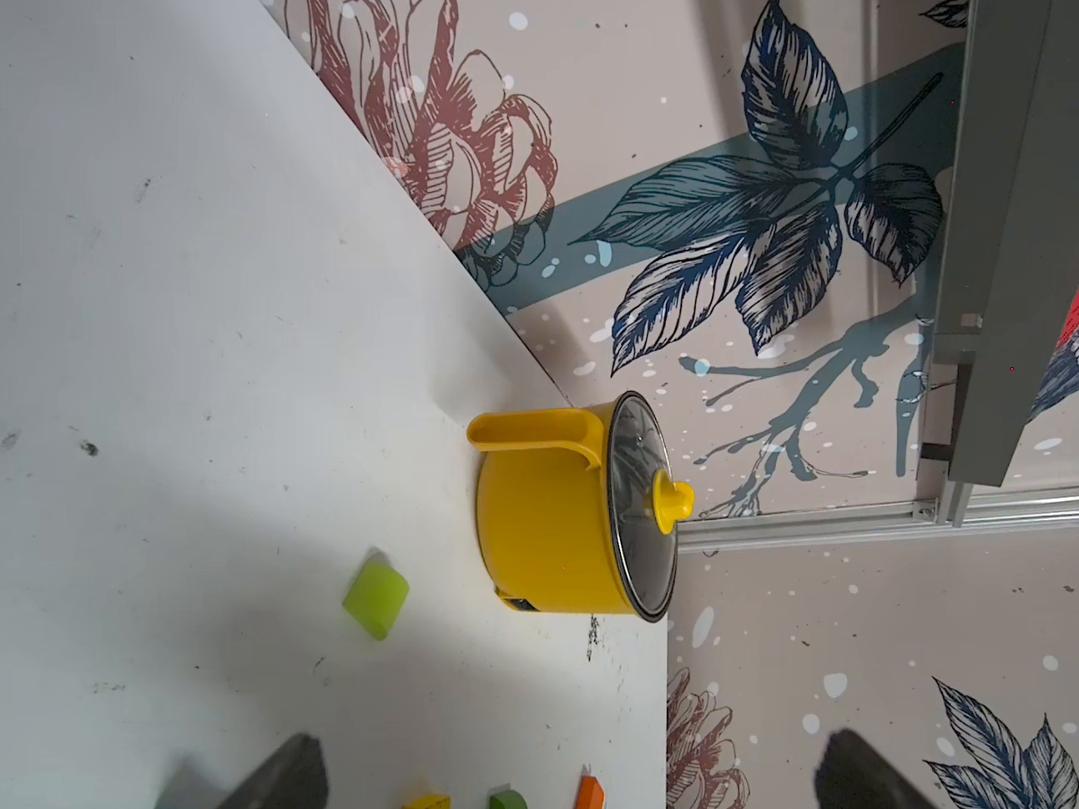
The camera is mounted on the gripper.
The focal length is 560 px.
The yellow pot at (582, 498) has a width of 7 in.
